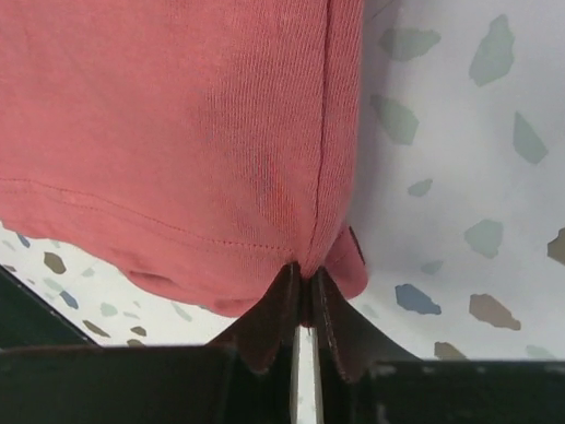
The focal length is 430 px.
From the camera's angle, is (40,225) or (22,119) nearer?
(22,119)

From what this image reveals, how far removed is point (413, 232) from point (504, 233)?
2.7 cm

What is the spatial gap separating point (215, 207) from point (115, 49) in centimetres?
5.8

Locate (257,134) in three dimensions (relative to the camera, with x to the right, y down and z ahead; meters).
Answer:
(-0.007, -0.023, 0.129)

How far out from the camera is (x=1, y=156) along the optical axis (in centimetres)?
19.3

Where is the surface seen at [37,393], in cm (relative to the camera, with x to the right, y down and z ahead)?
(-1.8, 1.4, 3.3)

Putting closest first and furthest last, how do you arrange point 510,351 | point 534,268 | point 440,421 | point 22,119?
point 440,421 < point 534,268 < point 510,351 < point 22,119

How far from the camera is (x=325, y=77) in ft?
0.364

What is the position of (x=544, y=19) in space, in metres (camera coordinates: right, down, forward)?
(0.057, -0.042, 0.090)

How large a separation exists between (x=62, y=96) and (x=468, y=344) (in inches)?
6.84

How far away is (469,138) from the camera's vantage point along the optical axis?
11.1 centimetres

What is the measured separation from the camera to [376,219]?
13.9 centimetres

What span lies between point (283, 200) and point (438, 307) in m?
0.069

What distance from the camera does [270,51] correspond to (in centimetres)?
11.3

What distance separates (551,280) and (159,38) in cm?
13.8

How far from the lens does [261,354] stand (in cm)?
7.4

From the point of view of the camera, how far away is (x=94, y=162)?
0.561ft

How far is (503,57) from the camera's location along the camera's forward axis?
0.319 ft

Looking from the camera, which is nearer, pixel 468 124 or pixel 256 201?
pixel 468 124

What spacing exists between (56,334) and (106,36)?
0.237 m

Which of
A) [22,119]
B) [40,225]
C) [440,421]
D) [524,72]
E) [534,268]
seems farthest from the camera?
[40,225]

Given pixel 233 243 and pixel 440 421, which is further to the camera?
pixel 233 243

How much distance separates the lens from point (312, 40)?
107 mm
